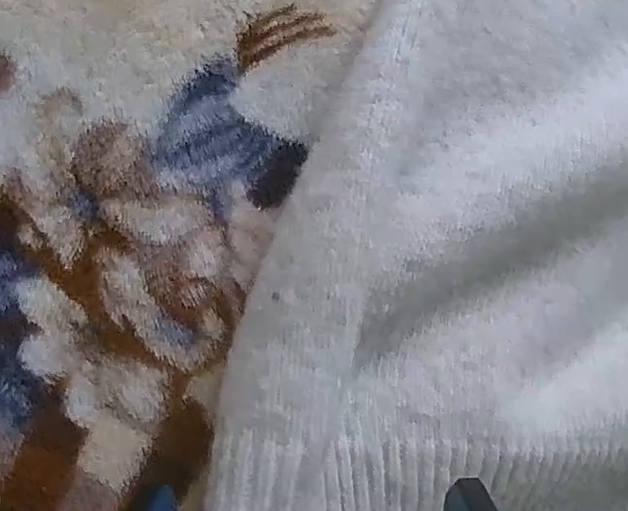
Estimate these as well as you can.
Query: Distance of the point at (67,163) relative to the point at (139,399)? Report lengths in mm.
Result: They're about 111 millimeters apart.
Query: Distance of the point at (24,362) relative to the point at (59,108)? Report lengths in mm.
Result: They're about 112 millimeters apart.
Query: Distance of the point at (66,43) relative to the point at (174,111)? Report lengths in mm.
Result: They're about 61 millimeters apart.
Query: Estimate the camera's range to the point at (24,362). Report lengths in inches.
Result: 9.0 inches.
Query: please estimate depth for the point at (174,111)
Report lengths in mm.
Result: It's about 261 millimeters away.
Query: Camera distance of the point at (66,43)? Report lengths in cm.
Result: It's about 24.0 centimeters away.
